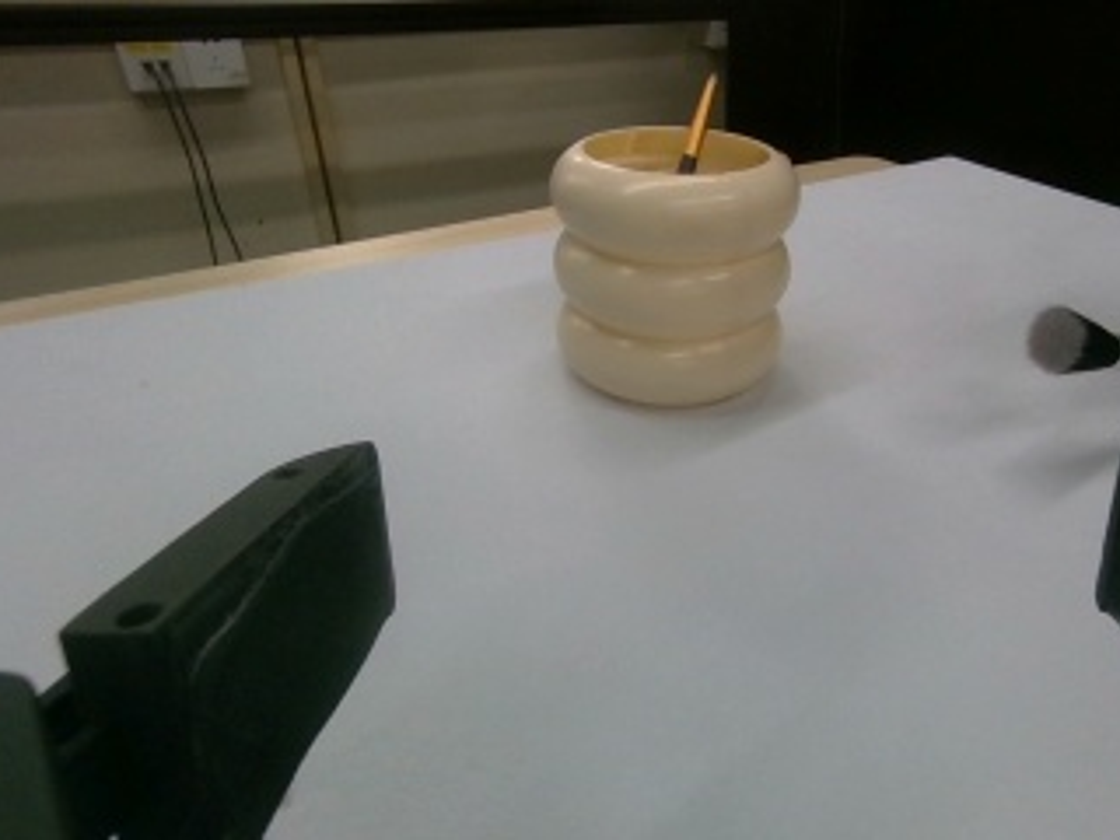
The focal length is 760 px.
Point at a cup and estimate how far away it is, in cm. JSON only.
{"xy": [677, 264], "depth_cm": 29.0}
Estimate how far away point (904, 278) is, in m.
0.460
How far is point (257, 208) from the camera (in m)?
1.384
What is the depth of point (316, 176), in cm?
142.6
